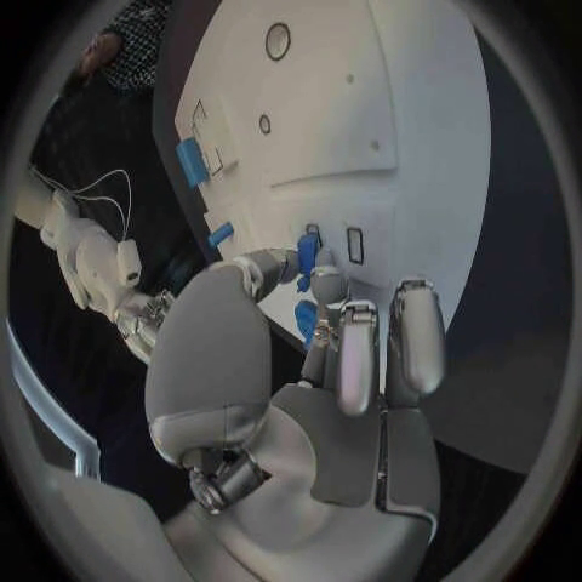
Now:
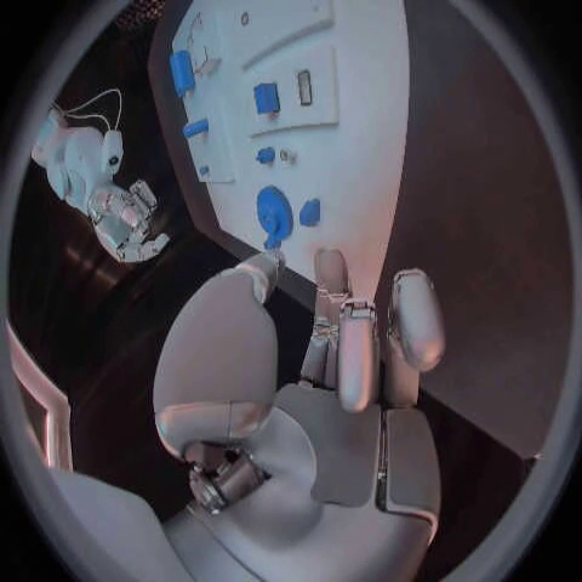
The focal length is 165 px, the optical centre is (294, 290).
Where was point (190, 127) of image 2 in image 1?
[215, 235]
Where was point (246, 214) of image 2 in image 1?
[280, 308]
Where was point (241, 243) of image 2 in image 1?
[274, 323]
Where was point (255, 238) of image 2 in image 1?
[290, 327]
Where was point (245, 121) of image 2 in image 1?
[277, 241]
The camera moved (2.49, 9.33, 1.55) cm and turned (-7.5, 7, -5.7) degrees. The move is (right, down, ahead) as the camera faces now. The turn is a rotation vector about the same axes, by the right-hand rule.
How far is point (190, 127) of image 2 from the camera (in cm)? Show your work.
Same point in image 1: (215, 235)
Lens distortion: too large to triangulate
Depth ≈ 16.6 cm
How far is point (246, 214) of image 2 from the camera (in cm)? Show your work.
Same point in image 1: (280, 308)
Lens distortion: too large to triangulate
Depth ≈ 27.9 cm
